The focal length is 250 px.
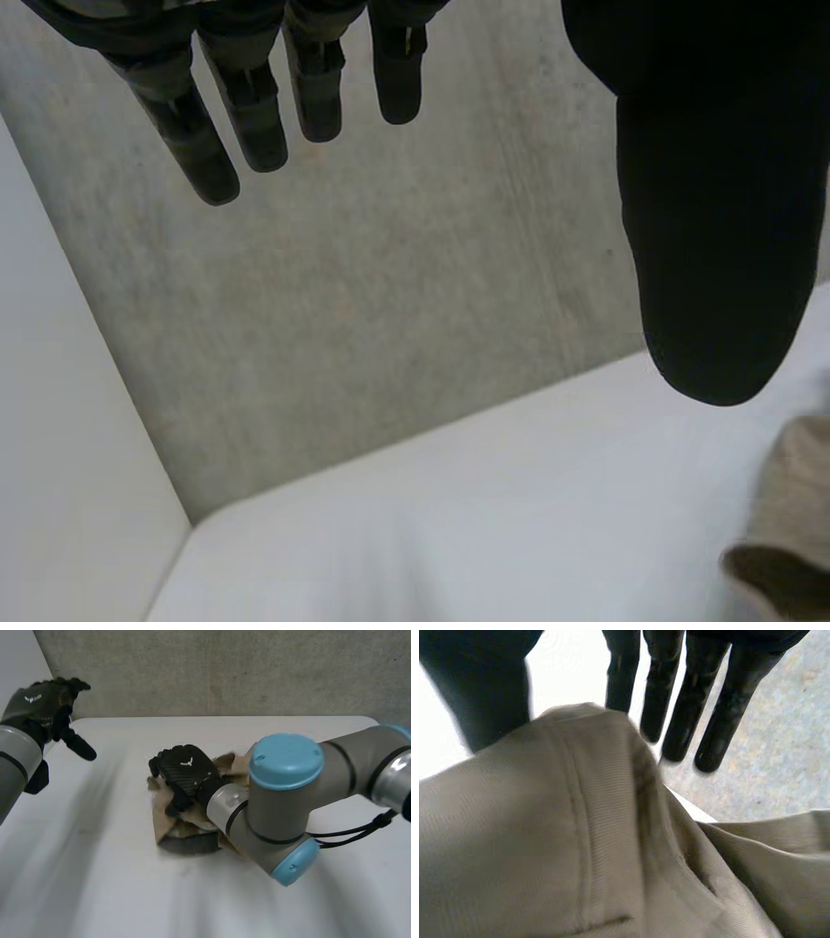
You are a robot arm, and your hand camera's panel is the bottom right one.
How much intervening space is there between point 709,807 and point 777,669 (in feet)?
1.289

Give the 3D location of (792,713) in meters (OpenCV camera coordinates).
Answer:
(0.401, -0.161, 0.590)

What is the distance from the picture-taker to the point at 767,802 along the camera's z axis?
609 mm

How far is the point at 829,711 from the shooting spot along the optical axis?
1.757 ft

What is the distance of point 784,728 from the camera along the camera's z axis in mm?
598

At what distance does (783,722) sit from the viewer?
602 mm

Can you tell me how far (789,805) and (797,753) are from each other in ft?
0.399

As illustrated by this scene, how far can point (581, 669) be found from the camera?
614mm

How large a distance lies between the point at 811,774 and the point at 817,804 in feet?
0.219

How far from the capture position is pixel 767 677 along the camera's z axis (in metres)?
0.643

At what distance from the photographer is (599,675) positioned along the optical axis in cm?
65.3

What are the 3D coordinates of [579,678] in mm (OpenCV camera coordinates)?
(-106, -255, 621)

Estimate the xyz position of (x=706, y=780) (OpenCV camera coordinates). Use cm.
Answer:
(24.9, -0.4, 74.8)

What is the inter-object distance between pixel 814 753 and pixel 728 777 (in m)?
0.203

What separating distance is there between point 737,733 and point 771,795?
7.50 inches

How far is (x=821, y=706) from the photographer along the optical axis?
21.52 inches

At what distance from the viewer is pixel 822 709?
0.545 meters

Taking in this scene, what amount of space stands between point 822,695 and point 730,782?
27.8 cm
